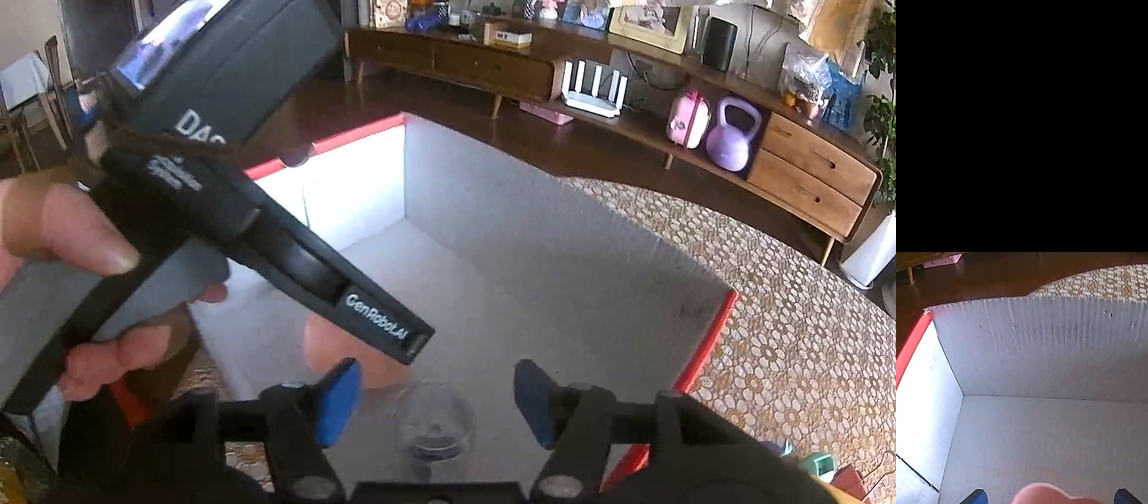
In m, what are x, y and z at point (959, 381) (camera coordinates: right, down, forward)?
(-0.059, 0.002, 0.255)

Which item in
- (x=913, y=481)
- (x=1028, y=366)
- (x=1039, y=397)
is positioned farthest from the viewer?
(x=1039, y=397)

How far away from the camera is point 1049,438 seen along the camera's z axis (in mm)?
228

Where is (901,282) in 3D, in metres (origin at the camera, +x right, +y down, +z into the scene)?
(-0.788, -0.648, 1.605)

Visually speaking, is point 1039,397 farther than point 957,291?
No

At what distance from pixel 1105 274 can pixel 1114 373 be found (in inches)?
10.07

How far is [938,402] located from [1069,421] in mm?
113

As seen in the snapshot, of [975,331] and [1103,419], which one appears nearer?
[975,331]

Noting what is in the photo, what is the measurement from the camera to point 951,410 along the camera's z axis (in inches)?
9.59

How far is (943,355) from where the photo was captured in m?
0.226

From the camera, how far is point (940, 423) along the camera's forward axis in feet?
0.720

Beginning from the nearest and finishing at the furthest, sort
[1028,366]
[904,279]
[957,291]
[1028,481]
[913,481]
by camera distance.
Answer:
[913,481], [1028,481], [1028,366], [957,291], [904,279]

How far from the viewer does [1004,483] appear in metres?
0.207

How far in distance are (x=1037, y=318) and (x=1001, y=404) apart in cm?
9.8

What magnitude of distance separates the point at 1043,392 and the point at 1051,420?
2.7 cm

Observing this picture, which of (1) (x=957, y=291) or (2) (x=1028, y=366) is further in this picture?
(1) (x=957, y=291)

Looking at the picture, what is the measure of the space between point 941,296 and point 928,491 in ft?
4.506

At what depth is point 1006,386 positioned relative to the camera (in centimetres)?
25.1

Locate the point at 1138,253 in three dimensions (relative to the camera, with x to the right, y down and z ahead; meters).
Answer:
(0.687, -0.813, 1.495)

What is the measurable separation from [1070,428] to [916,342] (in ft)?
0.468

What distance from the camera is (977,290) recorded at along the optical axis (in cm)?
138.4

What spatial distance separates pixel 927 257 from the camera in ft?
4.584

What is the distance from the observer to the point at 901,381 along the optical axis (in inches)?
6.38
